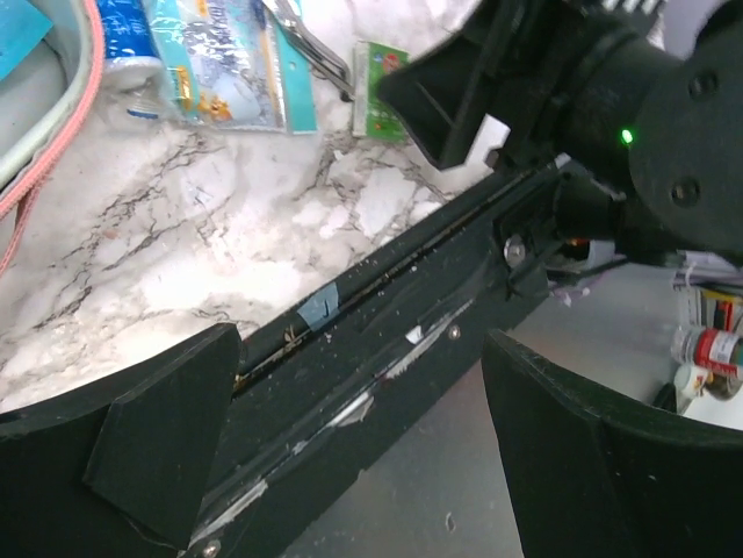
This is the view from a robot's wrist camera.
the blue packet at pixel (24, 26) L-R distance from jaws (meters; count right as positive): -0.125
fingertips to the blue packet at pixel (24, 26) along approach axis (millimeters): 102
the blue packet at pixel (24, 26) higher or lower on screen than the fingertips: higher
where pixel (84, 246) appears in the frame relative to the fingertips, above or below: above
